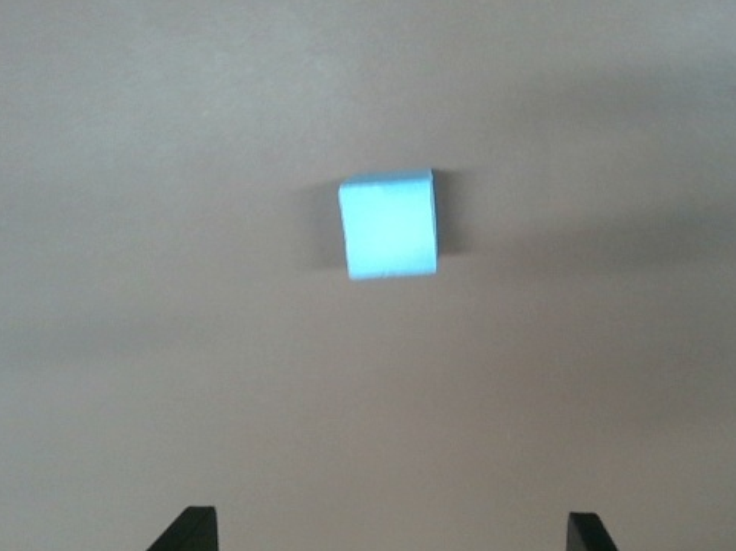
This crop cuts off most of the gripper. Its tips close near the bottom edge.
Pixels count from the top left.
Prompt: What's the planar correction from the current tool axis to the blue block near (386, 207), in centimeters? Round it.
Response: left by 2cm / up by 12cm

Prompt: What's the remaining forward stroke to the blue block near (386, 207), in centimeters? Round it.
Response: 23cm

